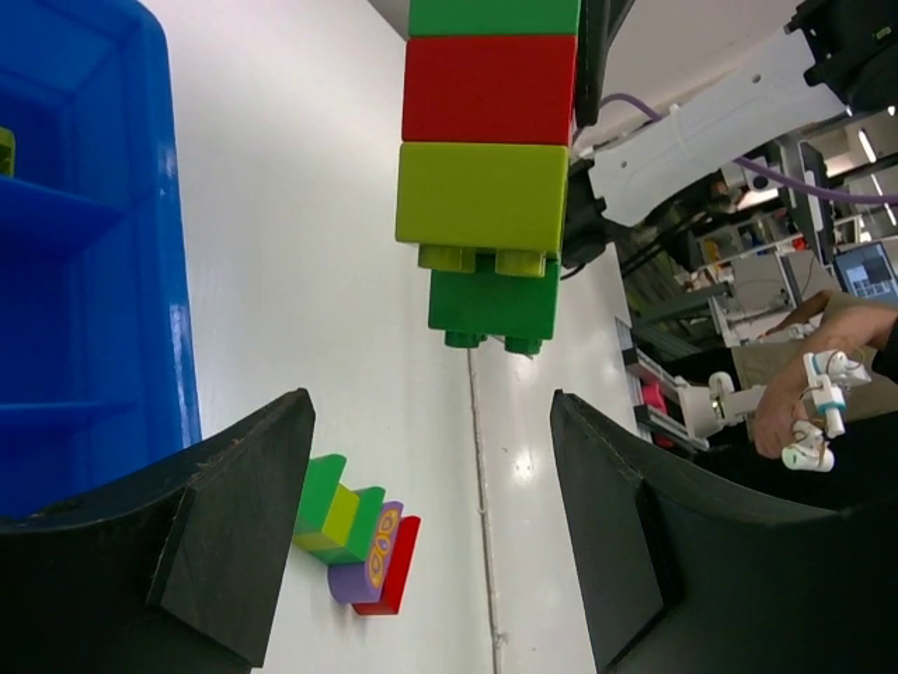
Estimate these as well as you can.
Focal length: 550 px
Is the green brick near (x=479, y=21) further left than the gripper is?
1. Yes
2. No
2.
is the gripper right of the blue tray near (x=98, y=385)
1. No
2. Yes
2.
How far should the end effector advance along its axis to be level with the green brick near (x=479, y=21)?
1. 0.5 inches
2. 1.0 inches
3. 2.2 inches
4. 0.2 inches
2.
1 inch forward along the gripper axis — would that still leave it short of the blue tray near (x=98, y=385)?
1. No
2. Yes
2.
